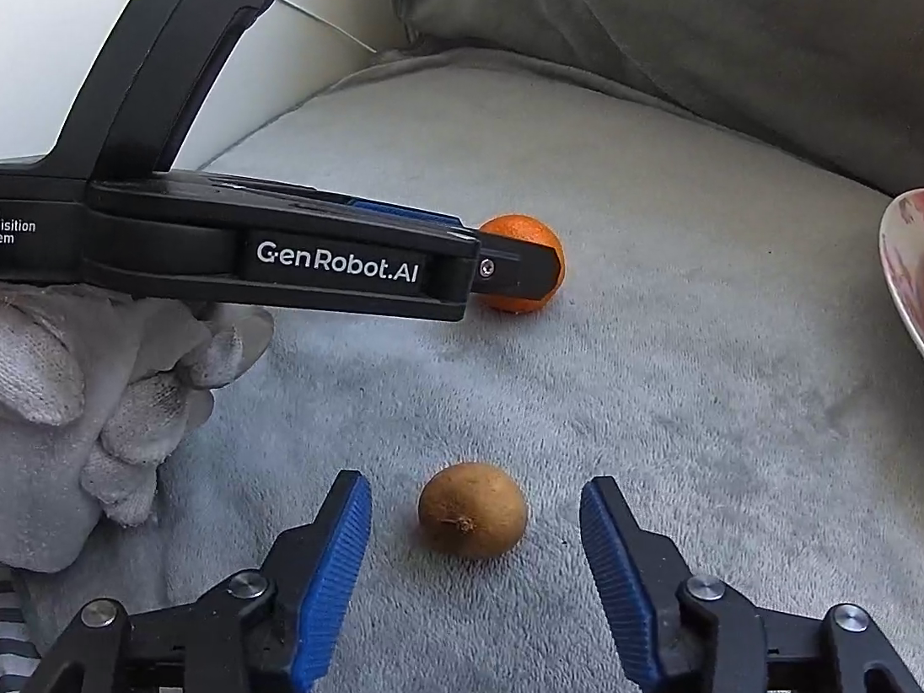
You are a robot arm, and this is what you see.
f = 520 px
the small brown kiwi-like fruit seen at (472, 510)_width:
0.028 metres.
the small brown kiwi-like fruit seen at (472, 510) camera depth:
0.121 metres.
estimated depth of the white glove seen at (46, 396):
0.094 metres.
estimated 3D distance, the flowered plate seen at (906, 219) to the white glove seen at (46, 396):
0.314 metres.
